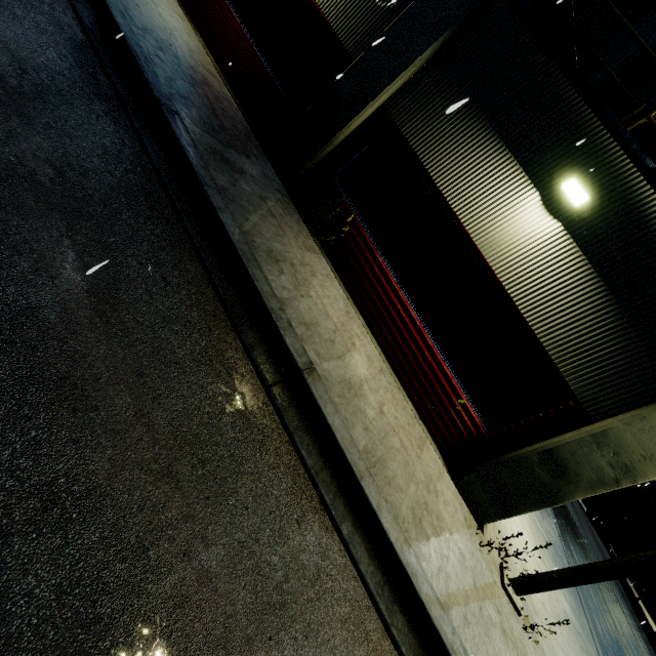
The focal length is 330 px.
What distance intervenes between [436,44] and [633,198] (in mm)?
4227

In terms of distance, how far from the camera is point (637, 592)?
27.3 meters

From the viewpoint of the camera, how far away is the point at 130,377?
2439 mm

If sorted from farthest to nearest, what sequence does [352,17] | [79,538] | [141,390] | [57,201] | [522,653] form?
[352,17] → [522,653] → [57,201] → [141,390] → [79,538]

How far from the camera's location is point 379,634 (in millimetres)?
3084

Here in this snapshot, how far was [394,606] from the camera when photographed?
334 cm

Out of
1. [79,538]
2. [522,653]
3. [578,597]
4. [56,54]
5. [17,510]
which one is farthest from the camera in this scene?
[578,597]

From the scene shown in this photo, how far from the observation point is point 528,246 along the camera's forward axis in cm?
568

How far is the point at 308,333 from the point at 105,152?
3017 mm

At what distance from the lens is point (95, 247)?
9.12 feet

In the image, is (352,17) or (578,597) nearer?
(352,17)

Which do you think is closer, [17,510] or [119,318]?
[17,510]

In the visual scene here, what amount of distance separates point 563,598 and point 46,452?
11.1 m

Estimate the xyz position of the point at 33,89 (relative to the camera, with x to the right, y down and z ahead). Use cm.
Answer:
(-281, -227, 313)

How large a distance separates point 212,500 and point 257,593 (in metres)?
0.73

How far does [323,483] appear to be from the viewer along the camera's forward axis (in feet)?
11.3

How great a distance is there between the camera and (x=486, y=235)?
5.93 m

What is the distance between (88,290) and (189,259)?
4.19 ft

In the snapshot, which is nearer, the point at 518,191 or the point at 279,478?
the point at 279,478

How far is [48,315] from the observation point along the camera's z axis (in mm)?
2209

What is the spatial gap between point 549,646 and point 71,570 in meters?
7.73

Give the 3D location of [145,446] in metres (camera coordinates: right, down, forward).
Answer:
(-1.27, 0.82, 2.27)

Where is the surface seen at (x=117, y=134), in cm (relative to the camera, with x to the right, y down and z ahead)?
(-244, -224, 380)
